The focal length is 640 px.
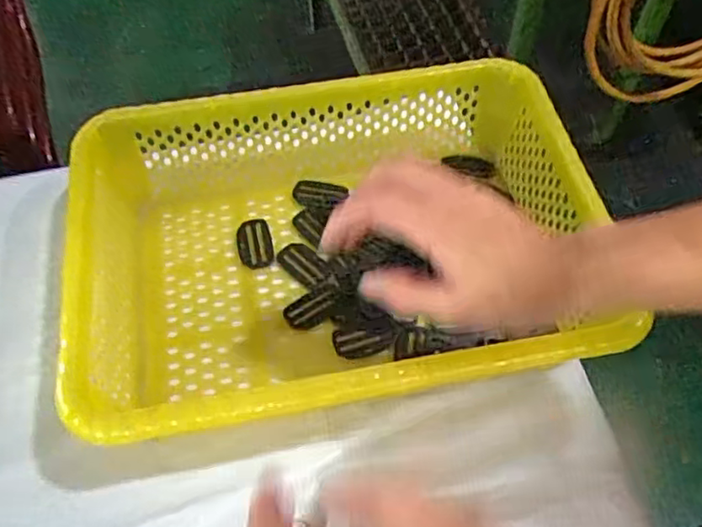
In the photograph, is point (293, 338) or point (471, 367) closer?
point (471, 367)

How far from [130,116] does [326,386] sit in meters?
0.263

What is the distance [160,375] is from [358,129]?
0.248 metres

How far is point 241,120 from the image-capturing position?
0.496 m

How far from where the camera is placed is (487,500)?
0.407 m

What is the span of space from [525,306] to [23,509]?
13.21 inches

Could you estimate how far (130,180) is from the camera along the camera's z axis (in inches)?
20.16

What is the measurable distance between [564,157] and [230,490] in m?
0.321

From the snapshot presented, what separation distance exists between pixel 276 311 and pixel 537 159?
22.9 centimetres

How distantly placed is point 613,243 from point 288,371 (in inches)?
9.50

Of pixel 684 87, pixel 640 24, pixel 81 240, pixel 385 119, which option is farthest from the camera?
pixel 684 87

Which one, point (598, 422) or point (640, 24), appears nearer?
point (598, 422)

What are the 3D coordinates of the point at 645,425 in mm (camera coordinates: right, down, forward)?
(210, 116, 459)

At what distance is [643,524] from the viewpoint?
15.86 inches

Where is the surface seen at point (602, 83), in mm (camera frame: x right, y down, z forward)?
(466, -333, 1192)

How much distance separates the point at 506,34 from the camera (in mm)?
1138

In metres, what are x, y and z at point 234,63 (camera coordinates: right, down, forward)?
(-0.136, -0.234, 0.751)

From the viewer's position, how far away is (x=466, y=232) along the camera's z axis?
322 mm

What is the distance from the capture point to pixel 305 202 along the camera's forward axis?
53.5cm

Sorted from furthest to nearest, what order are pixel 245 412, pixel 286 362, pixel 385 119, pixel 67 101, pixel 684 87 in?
pixel 684 87 > pixel 67 101 > pixel 385 119 > pixel 286 362 > pixel 245 412

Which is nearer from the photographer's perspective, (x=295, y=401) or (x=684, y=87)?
(x=295, y=401)

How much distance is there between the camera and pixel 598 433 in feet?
1.438

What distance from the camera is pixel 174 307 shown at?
0.485 metres
